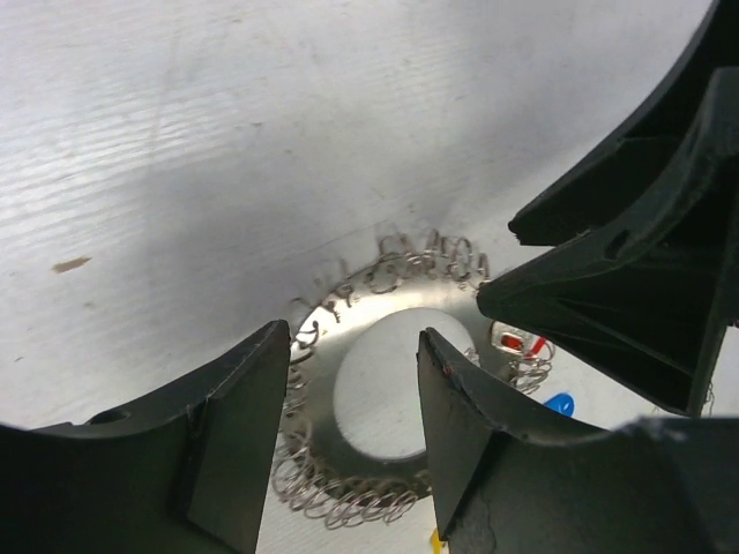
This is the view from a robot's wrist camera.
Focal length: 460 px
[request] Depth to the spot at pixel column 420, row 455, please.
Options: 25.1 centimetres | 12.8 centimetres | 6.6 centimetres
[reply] 25.1 centimetres
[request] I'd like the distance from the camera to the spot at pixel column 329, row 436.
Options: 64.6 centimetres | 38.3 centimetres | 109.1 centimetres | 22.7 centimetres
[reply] 22.7 centimetres
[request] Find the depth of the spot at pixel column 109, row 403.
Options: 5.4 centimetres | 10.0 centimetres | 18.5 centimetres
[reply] 18.5 centimetres
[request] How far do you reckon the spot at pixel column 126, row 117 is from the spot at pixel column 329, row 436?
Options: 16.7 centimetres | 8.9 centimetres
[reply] 16.7 centimetres
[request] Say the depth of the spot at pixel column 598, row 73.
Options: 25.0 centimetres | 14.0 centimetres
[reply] 25.0 centimetres
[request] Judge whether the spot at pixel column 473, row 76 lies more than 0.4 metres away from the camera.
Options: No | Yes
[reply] No
